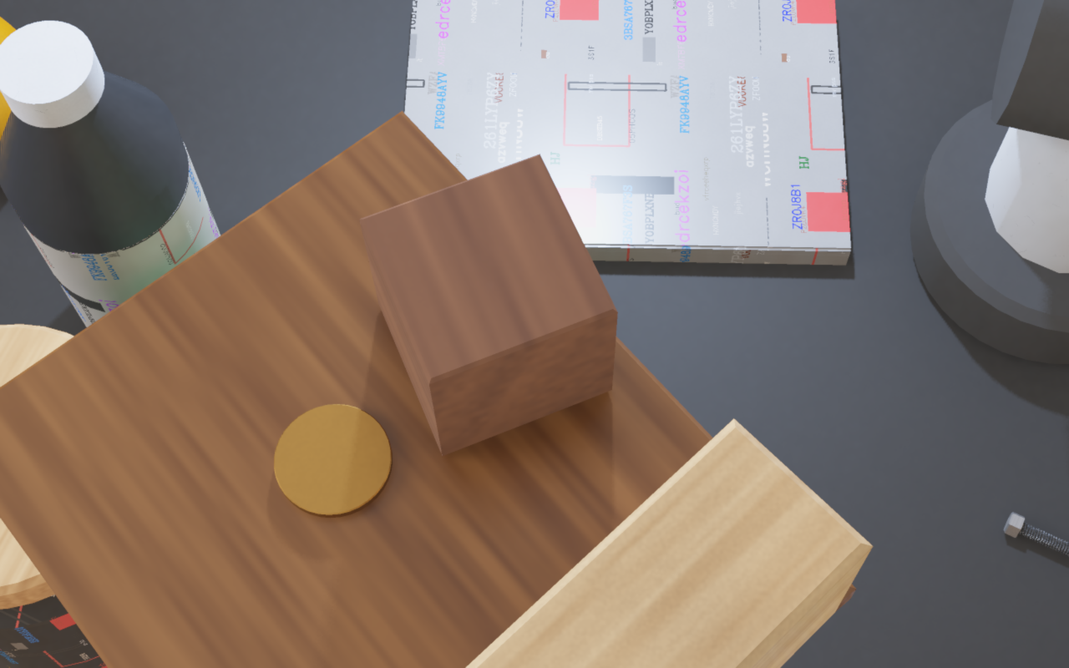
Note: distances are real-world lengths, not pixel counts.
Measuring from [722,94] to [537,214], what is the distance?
0.41 metres

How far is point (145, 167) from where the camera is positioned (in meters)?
0.51

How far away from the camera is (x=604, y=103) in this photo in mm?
646

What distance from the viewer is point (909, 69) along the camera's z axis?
666mm

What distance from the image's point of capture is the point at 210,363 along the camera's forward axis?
0.926 feet

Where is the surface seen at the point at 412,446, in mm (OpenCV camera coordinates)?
(-21, 19, 275)

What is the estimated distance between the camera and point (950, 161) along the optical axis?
606 millimetres

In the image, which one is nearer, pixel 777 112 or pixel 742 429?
pixel 742 429

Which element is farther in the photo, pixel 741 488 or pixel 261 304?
pixel 261 304

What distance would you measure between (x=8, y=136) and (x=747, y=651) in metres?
0.36

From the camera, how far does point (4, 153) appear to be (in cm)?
50.7

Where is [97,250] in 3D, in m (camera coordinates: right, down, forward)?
(-0.143, -0.027, 0.520)

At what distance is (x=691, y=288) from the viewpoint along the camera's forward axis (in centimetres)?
62.3

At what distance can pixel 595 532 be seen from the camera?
0.27m

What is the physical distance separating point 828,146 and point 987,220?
74 mm

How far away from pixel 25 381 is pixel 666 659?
5.11 inches

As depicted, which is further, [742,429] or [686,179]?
[686,179]
